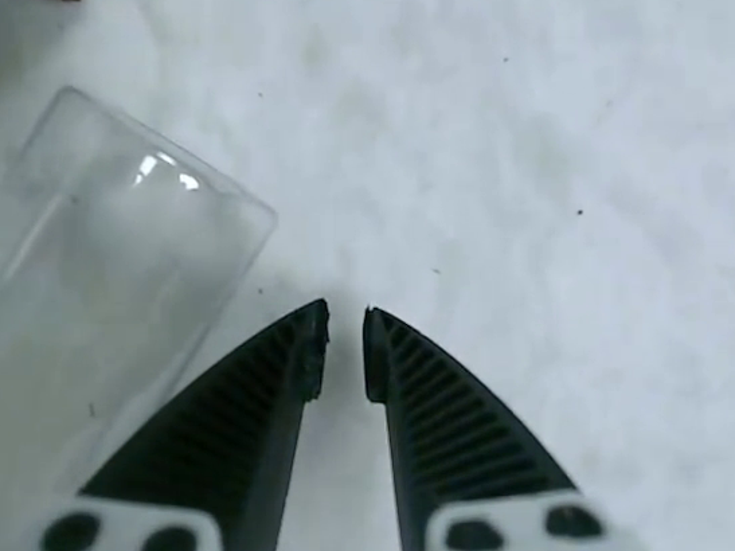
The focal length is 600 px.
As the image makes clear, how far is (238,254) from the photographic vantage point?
154mm

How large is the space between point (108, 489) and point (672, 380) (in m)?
0.14

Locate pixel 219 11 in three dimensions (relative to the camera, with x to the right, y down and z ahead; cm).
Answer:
(-3.7, -6.7, 15.2)

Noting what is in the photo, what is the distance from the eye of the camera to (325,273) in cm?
15.6

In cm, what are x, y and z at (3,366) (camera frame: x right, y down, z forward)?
(-8.9, 2.2, 15.1)

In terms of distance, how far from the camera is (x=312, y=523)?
157mm

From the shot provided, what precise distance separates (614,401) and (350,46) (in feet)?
0.38

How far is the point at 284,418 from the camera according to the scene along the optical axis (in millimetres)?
107

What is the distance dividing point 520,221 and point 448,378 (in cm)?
6.4

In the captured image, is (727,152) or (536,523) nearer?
(536,523)

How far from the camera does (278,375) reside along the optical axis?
113 millimetres

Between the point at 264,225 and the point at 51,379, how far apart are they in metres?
0.06

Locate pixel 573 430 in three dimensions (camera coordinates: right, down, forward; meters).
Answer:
(0.055, 0.041, 0.161)

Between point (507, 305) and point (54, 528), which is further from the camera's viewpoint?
point (507, 305)

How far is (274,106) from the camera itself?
0.15 m

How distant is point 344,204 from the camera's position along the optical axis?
15.6 cm

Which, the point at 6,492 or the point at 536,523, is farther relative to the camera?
the point at 6,492

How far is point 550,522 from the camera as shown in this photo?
0.08 m

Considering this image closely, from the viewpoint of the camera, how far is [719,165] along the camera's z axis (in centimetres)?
16.2

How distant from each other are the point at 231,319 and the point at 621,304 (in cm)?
10.2

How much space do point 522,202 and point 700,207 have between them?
49 mm
